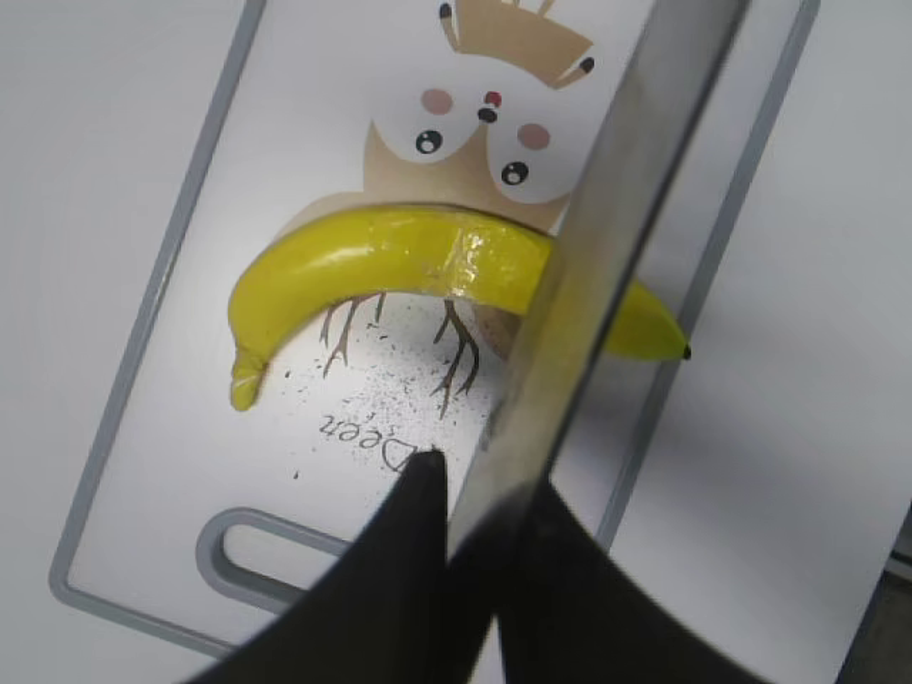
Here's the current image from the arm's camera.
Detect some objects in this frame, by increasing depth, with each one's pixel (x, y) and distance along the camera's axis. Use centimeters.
yellow banana: [480, 258], 26.5 cm
white cutting board: [317, 451], 30.1 cm

